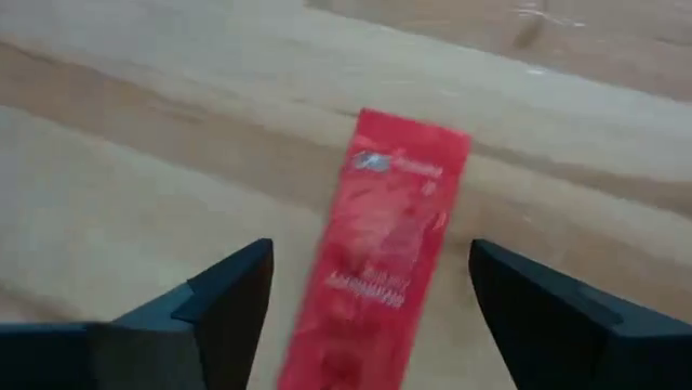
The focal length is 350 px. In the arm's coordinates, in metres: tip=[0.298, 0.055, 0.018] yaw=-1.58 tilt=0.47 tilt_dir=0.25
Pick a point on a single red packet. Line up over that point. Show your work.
Single red packet: pixel (377, 255)
Going straight down, the gripper lands at: (382, 249)
Error right in the image ≈ -0.002 m
Error up in the image ≈ -0.002 m
Image right, in the arm's axes = (cos(yaw), sin(yaw)) = (cos(-1.58), sin(-1.58)) = (-0.009, -1.000)
Image up, in the arm's axes = (-sin(yaw), cos(yaw)) = (1.000, -0.009)
Move = error right × image right + error up × image up = -0.002 × (-0.009, -1.000) + (-0.002) × (1.000, -0.009) = (-0.002, 0.002) m
Goal = tip + move = (0.298, 0.055) + (-0.002, 0.002) = (0.296, 0.057) m
Distance to move = √((-0.002)² + 0.002²) = 0.003 m
Already lined up (within 0.02 m)? 0.003 < 0.02, so yes
